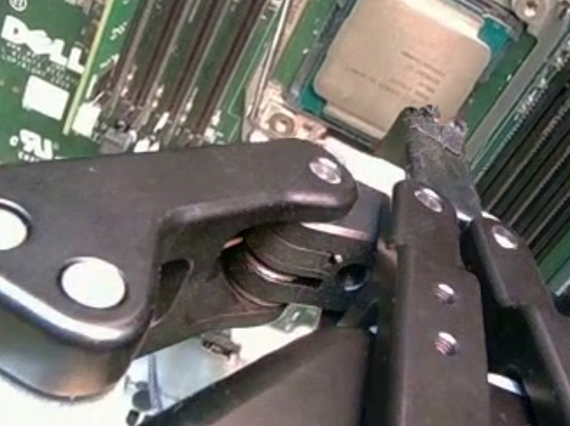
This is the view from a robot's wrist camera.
The cpu at pixel <403, 54> sits 199mm from the camera.
Of point <430, 126> and point <563, 27>, the more distant from the viewpoint is point <563, 27>.
Of point <432, 77> and point <118, 379>, the one nearer the lens is point <118, 379>.
Point <521, 114> has a depth from the camera of 212mm.
The estimated depth of point <478, 248> from the camera is 117mm.
In camera coordinates, point <282, 233> has a depth of 106mm.
